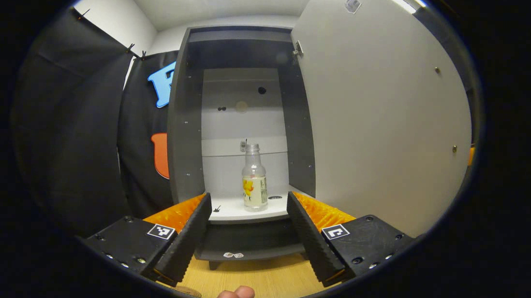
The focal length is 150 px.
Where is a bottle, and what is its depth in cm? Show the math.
Location: (254, 171)
Edge pixels: (242, 178), (265, 176)
Size in pixels = √((265 - 242)² + (178 - 176)²) = 23 px
Real size ≈ 5.4 cm
Distance from the camera = focal length × real size / size in pixels = 150 × 5.4 / 23 = 35.2 cm
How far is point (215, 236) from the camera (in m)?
0.424
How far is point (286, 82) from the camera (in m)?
0.567
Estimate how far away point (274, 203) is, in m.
0.380
